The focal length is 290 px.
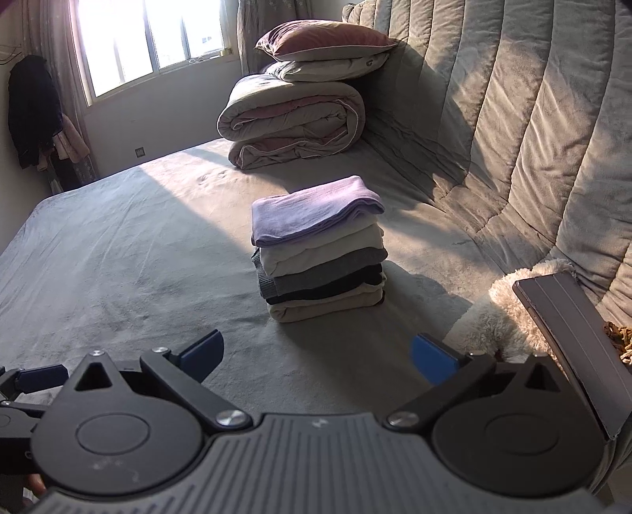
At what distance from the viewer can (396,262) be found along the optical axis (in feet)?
1.783

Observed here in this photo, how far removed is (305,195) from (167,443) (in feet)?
1.472

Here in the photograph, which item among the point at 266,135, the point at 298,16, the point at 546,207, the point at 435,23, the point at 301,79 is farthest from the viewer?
the point at 298,16

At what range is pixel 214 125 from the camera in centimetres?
222.8

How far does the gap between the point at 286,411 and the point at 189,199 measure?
2.487ft

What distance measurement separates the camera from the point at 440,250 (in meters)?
0.539

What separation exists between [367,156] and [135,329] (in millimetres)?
836

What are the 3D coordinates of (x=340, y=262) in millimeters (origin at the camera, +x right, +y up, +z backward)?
(34, 0, -425)

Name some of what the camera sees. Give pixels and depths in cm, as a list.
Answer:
- rolled duvet (292, 122): 92.7 cm

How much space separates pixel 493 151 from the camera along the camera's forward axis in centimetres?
50.0

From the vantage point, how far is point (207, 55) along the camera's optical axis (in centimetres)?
190.4

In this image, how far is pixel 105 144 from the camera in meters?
1.986

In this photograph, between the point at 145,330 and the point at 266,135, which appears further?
the point at 266,135

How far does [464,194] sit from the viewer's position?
59.1 cm

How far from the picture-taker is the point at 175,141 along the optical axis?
7.239 ft

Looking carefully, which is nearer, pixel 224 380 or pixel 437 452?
pixel 437 452

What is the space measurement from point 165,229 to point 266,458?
0.840m

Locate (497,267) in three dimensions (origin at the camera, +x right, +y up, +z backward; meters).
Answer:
(0.333, -0.009, -0.472)
